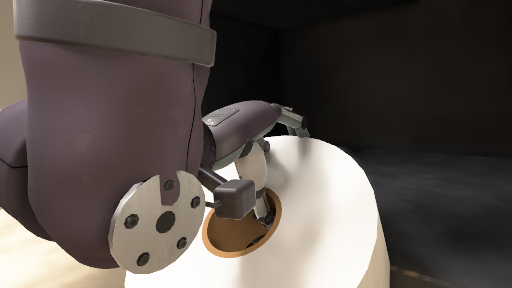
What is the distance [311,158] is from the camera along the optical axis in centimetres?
33.2

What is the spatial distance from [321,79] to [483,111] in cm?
45.3

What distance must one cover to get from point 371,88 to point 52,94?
920 mm

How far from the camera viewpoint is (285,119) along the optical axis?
1.061 ft

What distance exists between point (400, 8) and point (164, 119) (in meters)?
0.92

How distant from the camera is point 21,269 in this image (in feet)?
1.80

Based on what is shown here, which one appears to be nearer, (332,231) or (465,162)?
(332,231)

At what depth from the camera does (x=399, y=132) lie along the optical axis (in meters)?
0.88

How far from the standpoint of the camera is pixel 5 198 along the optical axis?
14.1cm

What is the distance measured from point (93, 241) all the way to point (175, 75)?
7.2cm

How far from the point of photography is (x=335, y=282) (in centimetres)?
21.9

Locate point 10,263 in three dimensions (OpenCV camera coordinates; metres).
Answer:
(-0.468, 0.228, 0.571)

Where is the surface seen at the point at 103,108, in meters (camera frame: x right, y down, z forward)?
(-0.053, -0.012, 0.105)

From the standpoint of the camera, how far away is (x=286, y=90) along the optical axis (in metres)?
1.09

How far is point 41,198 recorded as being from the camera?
0.379 feet

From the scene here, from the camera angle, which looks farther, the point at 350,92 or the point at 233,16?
the point at 350,92

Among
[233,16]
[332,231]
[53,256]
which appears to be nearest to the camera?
[332,231]

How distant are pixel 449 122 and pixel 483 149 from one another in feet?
0.33

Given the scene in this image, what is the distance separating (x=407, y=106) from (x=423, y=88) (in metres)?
0.06

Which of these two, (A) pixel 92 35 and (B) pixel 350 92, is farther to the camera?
(B) pixel 350 92

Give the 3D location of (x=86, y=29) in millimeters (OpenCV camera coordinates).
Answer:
(-55, -37, 97)

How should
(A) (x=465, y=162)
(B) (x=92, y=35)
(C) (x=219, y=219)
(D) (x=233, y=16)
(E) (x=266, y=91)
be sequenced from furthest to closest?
(E) (x=266, y=91) > (D) (x=233, y=16) > (A) (x=465, y=162) > (C) (x=219, y=219) > (B) (x=92, y=35)

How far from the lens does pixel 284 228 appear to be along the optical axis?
0.27 metres
